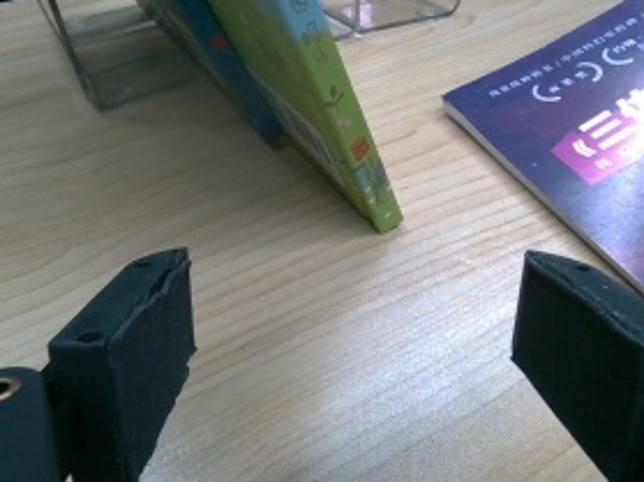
Point <324, 400> nearer to the lens than point <21, 171>? Write 1 for yes and 0 for no.
Answer: 1
From this vantage point, how far off is point <294, 381> in cm?
Answer: About 13.9 cm from the camera.
does the camera sit more than 13 cm from point <72, 397>
Write 1 for yes and 0 for no.
Answer: 0
Is the separation between point <619, 65> and the camera under 9 cm? Write 1 for yes and 0 for no.
Answer: 0
